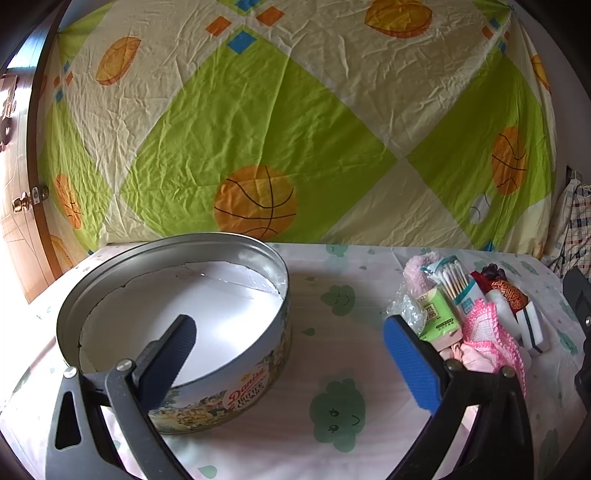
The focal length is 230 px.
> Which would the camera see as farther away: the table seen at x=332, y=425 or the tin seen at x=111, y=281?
tin
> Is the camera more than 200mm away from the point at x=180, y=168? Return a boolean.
true
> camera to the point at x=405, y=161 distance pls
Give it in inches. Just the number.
12.9
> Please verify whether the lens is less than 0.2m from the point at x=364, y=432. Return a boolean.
true
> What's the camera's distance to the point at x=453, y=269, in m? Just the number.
0.211
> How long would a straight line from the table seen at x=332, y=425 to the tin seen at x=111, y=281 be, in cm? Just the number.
32.9
